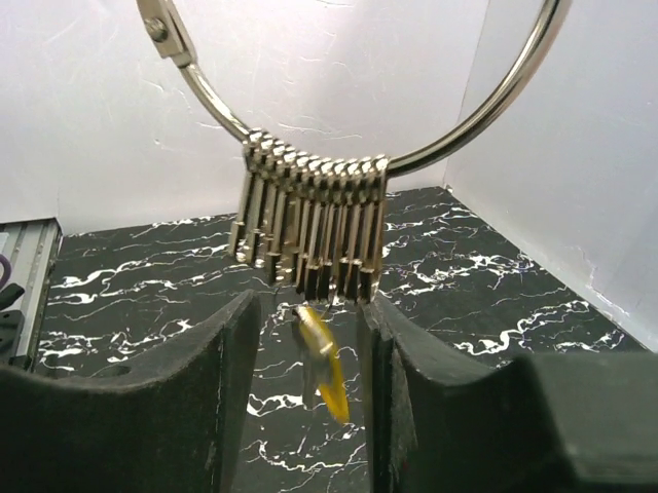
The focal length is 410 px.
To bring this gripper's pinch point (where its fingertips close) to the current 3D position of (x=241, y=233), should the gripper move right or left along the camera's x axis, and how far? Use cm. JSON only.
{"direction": "left", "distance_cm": 2.0}

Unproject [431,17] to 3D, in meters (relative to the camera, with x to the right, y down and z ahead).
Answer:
(0.171, -0.393, 0.677)

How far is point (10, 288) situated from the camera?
1.400 feet

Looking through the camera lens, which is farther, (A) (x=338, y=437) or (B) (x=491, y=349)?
(B) (x=491, y=349)

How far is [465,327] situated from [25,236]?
652 millimetres

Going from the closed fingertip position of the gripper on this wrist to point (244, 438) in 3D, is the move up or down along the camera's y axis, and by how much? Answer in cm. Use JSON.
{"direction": "down", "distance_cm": 16.1}

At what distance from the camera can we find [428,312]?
54.0cm

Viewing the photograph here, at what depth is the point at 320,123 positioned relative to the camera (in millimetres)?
709

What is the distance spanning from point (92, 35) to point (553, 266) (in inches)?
29.44

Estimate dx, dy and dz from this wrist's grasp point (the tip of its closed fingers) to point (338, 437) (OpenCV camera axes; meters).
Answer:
(0.017, 0.164, 0.239)

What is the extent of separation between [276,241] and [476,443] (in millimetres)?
84

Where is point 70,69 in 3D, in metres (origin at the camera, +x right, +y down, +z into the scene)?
(-0.345, -0.241, 0.532)

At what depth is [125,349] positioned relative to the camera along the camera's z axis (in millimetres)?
451

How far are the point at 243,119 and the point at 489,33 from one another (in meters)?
0.46

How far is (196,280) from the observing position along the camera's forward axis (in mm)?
555

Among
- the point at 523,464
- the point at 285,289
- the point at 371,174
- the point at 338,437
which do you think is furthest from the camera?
the point at 285,289

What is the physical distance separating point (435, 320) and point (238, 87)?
454mm

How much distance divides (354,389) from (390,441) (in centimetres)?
35.8

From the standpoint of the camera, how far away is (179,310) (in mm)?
507

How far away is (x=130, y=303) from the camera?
1.669 ft

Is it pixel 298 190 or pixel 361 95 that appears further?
pixel 361 95

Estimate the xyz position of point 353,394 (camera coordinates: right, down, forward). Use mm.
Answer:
(25, 153, 428)

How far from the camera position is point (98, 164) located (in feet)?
2.00

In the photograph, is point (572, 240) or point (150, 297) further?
point (572, 240)

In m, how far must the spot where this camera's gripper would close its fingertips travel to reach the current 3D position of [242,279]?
0.43

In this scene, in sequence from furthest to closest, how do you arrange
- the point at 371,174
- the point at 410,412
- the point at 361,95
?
1. the point at 361,95
2. the point at 371,174
3. the point at 410,412

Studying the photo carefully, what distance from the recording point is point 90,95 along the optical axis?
557mm
